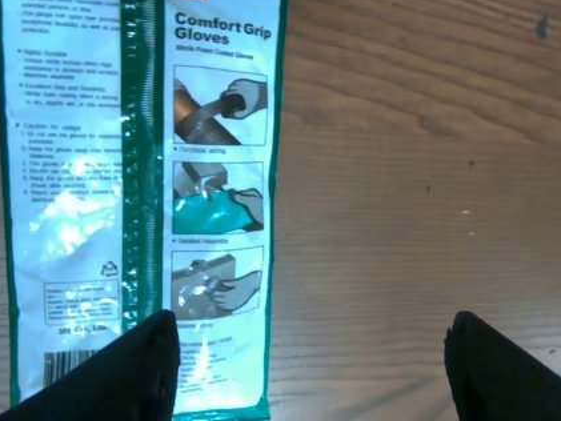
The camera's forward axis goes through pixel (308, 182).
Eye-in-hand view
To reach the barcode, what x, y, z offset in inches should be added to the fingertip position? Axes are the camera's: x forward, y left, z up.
(5.0, 5.0, -2.3)
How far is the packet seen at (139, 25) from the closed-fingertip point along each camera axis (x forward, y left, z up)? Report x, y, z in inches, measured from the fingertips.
(4.3, 3.2, 4.2)
